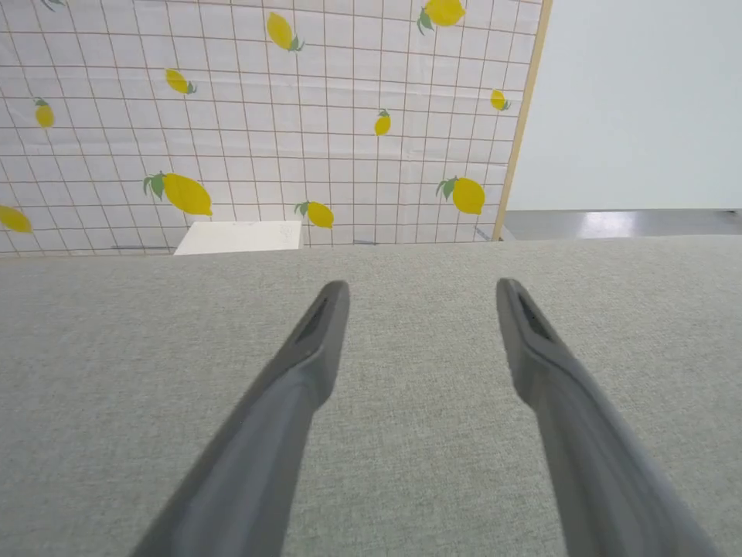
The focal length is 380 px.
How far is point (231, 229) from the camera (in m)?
0.77
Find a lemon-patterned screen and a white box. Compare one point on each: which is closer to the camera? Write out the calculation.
Lemon-patterned screen: pixel (223, 115), depth ~ 67.6 cm
White box: pixel (240, 237), depth ~ 74.4 cm
Depths: 67.6 < 74.4
Closer: lemon-patterned screen
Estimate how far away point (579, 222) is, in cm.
120.7
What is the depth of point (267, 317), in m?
0.24
